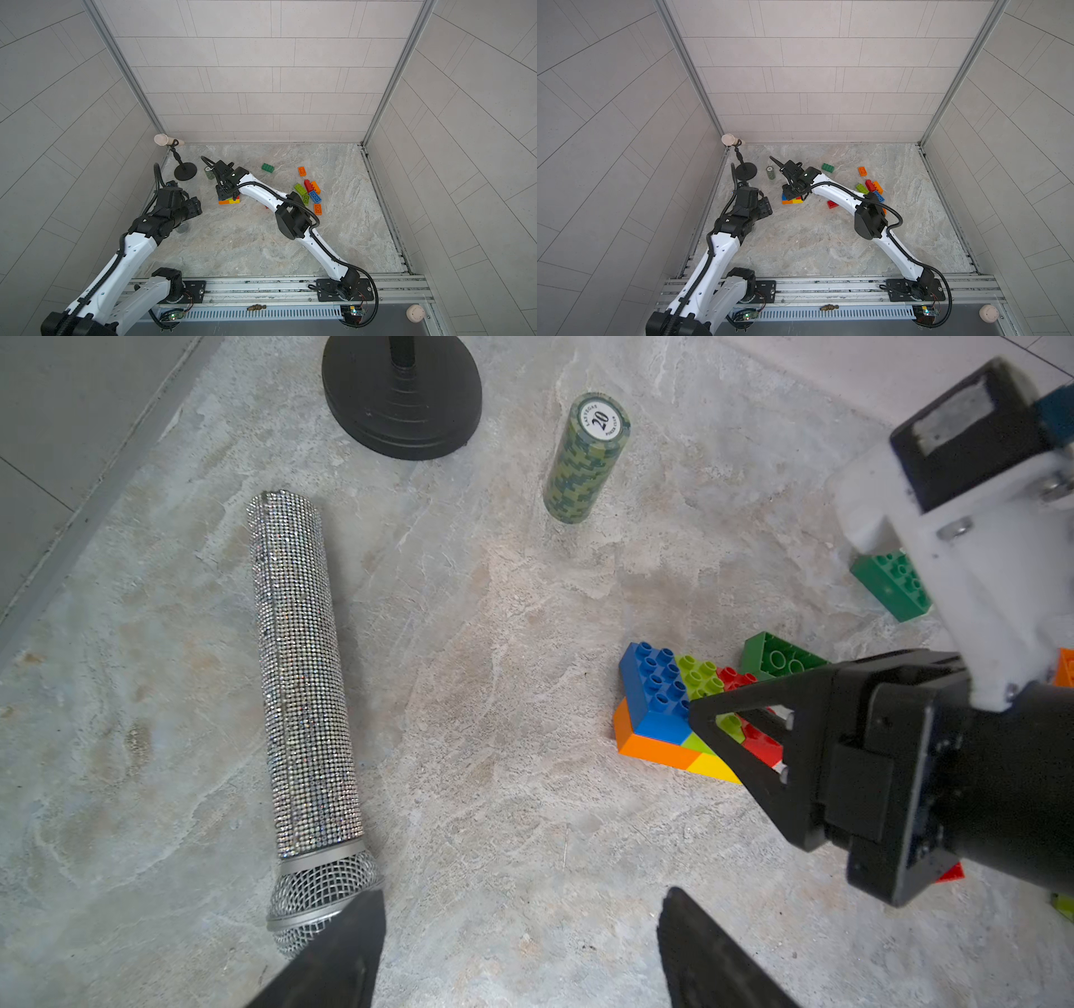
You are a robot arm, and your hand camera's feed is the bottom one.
Input: Looking at this frame, how far are the fingertips from the stand seen at (400, 399)? (in m) Leave out the unit.
Output: 0.304
Input: tcp to the microphone seen at (301, 686) along the approach axis, how far
(in m) Leave out the unit.
Output: 0.106
Input: teleop check: sideways distance from claw to the microphone seen at (301, 686)? (in m)
Output: left: 0.110
